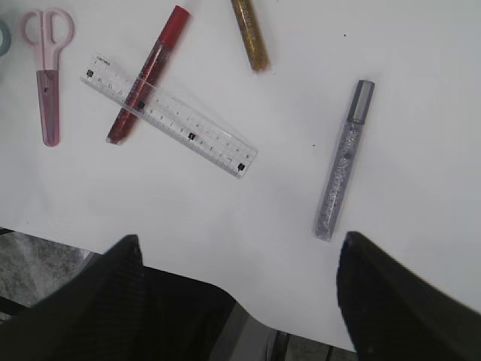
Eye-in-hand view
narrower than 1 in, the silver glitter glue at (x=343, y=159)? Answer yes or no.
Yes
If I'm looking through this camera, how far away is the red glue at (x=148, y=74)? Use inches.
12.2
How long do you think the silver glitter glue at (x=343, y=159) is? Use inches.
5.1
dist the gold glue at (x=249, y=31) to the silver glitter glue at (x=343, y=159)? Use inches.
4.9
